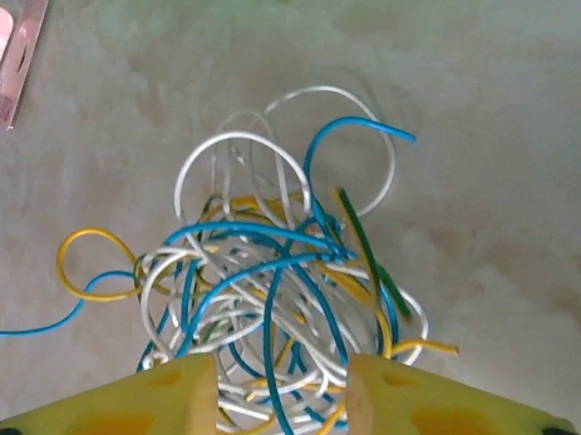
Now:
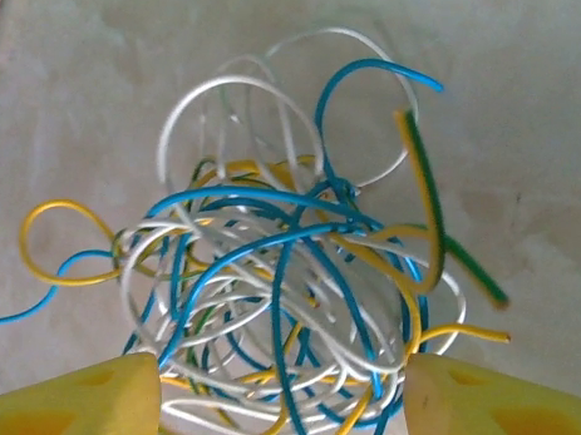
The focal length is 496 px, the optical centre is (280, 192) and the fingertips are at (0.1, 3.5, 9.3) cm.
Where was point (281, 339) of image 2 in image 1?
[271, 348]
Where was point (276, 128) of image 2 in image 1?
[273, 171]
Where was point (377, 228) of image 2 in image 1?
[352, 258]
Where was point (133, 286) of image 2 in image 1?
[151, 302]
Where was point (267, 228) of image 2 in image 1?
[264, 256]
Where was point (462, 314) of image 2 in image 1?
[425, 330]
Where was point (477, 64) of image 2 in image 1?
[443, 120]
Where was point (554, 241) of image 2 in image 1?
[502, 270]
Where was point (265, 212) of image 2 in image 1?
[262, 242]
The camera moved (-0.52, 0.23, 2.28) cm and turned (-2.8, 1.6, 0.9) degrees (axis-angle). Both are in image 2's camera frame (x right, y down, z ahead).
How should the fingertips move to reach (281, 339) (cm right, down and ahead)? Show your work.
Same point in image 1: (271, 348)
Lens distortion: small
Corrected for the turn = (271, 348) rotated by (2.8, -1.6, -0.9) degrees = (260, 322)
Disparity in x = 260 - 281 = -21 px
Pixels from centre = 260 - 280 = -20 px
Depth = (focal length * move right - pixels from centre * move ahead) / disparity = (496 * (-0.52) - (-20) * 2.28) / (-21) = (-257.92 - (-45.6)) / (-21) = -212.32 / (-21) = 10.1 cm
Right of the camera = (x - centre x) * depth / focal length = (281 - 280) * 10.1 / 496 = 0.0 cm
Down from the camera = (y - centre y) * depth / focal length = (339 - 192) * 10.1 / 496 = 3.0 cm
Offset = (right, down, depth) - fingertips = (0.0, 3.0, 10.1) - (0.1, 3.5, 9.3) = (-0.1, -0.5, 0.8) cm
Between the fingers? maybe
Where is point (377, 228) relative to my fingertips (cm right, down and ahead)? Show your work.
Same point in image 1: (352, 258)
Lens distortion: small
Corrected for the turn = (352, 258) rotated by (2.8, -1.6, -0.9) degrees = (338, 232)
Disparity in x = 338 - 377 = -39 px
Pixels from centre = 338 - 280 = 58 px
Depth = (focal length * move right - pixels from centre * move ahead) / disparity = (496 * (-0.52) - 58 * 2.28) / (-39) = (-257.92 - 132.24) / (-39) = -390.16 / (-39) = 10.0 cm
Right of the camera = (x - centre x) * depth / focal length = (377 - 280) * 10.0 / 496 = 2.0 cm
Down from the camera = (y - centre y) * depth / focal length = (228 - 192) * 10.0 / 496 = 0.7 cm
Offset = (right, down, depth) - fingertips = (2.0, 0.7, 10.0) - (0.1, 3.5, 9.3) = (1.9, -2.8, 0.7) cm
Between the fingers? no
